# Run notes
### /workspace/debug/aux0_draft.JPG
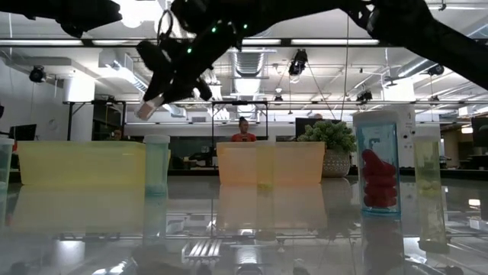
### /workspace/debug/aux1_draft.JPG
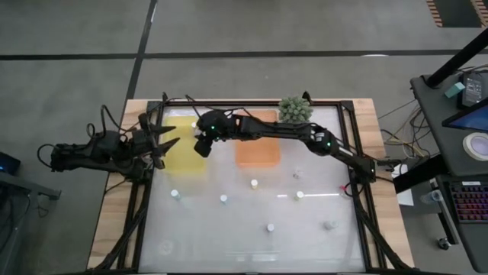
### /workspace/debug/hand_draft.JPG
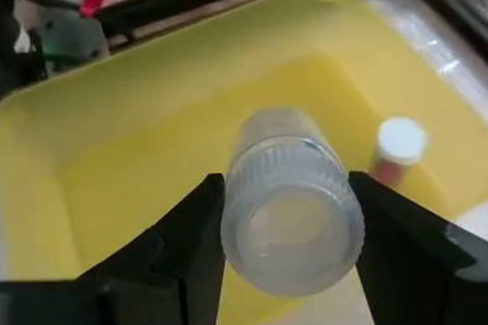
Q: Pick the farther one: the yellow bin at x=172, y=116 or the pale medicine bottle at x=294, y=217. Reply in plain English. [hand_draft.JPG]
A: Between the yellow bin at x=172, y=116 and the pale medicine bottle at x=294, y=217, the one lying at greater depth is the yellow bin.
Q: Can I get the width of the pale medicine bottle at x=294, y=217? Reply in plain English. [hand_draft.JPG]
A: The pale medicine bottle at x=294, y=217 is approximately 3.0 centimeters in width.
